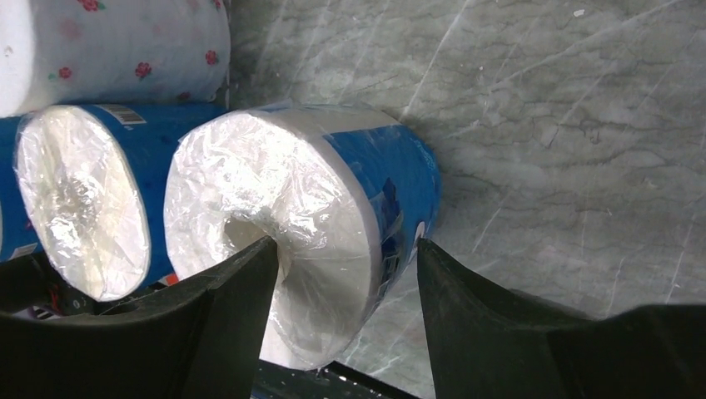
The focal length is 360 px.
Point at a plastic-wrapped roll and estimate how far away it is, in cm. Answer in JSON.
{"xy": [315, 176], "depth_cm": 12.5}
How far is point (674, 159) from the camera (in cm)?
16.7
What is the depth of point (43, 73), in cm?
16.5
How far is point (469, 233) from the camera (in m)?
0.214
